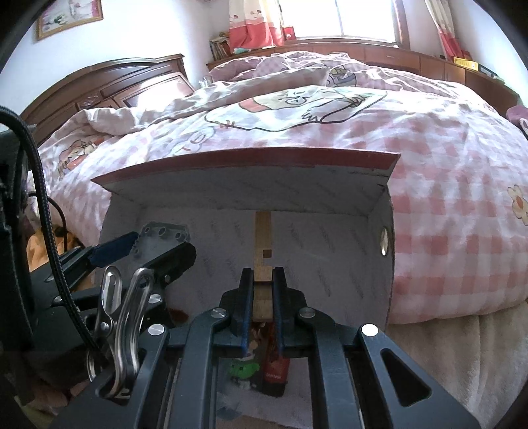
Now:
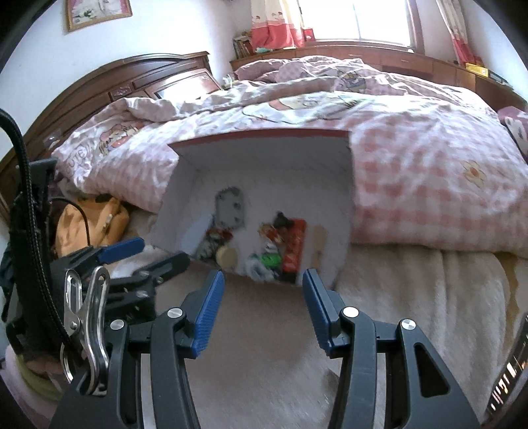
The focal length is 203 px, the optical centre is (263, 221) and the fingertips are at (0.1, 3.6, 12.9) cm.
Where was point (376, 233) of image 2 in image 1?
[405, 312]
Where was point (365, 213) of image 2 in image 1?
[395, 287]
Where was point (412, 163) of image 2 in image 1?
[458, 197]
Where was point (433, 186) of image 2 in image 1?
[485, 234]
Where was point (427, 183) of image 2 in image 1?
[479, 230]
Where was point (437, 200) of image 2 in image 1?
[488, 255]
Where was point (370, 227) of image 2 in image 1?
[398, 305]
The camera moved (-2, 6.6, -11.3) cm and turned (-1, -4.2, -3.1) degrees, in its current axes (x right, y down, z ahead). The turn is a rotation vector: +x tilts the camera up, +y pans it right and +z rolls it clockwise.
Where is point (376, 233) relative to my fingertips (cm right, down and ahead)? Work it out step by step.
Match in image 1: (405, 312)
Lens distortion: too large to triangulate
Estimated depth ≈ 23.3 cm
Right of the camera ≈ 14.4 cm
Down from the camera ≈ 1.5 cm
From the fingertips = (right, down, depth) - fingertips = (14.4, 1.5, 23.3) - (0.1, 3.6, 12.9) = (14.3, -2.1, 10.4) cm
Between the fingers? no
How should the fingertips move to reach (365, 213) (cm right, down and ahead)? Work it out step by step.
Match in image 1: (395, 287)
Lens distortion: too large to triangulate
Estimated depth ≈ 23.6 cm
Right of the camera ≈ 12.9 cm
Down from the camera ≈ -1.1 cm
From the fingertips = (right, down, depth) - fingertips = (12.9, -1.1, 23.6) - (0.1, 3.6, 12.9) = (12.8, -4.7, 10.7) cm
Between the fingers? no
